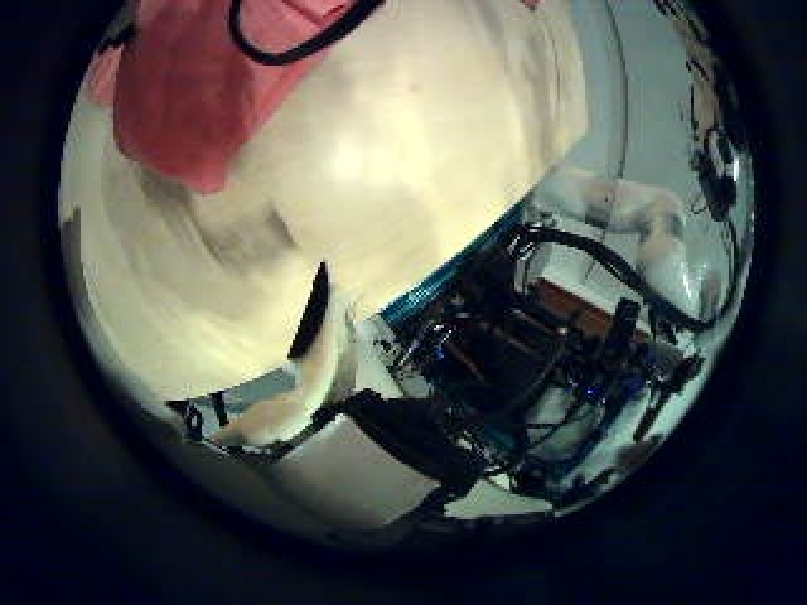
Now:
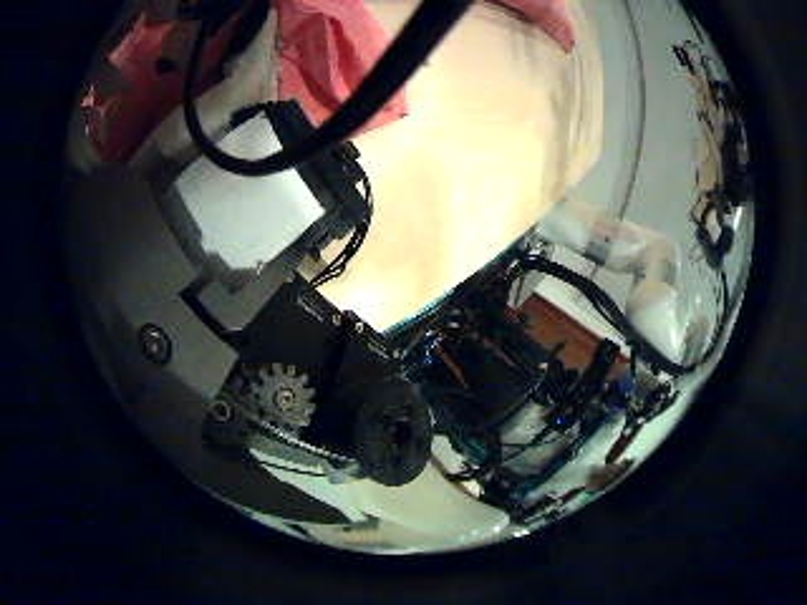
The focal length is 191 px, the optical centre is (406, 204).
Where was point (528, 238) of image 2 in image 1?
[525, 210]
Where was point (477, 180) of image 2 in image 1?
[454, 134]
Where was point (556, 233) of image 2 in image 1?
[553, 202]
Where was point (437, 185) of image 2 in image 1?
[411, 136]
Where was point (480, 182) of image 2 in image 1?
[458, 137]
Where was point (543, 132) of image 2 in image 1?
[518, 92]
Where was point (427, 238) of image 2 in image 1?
[409, 194]
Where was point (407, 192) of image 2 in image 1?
[380, 142]
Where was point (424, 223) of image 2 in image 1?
[404, 177]
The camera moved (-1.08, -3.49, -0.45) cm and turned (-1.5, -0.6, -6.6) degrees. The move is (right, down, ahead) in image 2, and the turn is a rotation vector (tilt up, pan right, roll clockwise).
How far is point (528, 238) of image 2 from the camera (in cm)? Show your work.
In image 1: (525, 210)
Lens distortion: too large to triangulate
Depth by eye ≈ 34.6 cm
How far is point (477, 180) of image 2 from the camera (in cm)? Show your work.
In image 1: (454, 134)
Lens distortion: small
Without the rotation = (454, 134) rotated by (1.5, 0.6, 6.6) degrees = (465, 134)
Parallax in y = 134 − 180 = -46 px
Pixels from centre = 134 − 204 = -70 px
Depth = (focal length × move down − pixels from centre × move ahead) ÷ parallax = (191 × (-3.49) − (-70) × (-0.45)) ÷ (-46) = (-666.59 − 31.5) ÷ (-46) = -698.09 ÷ (-46) = 15.2 cm
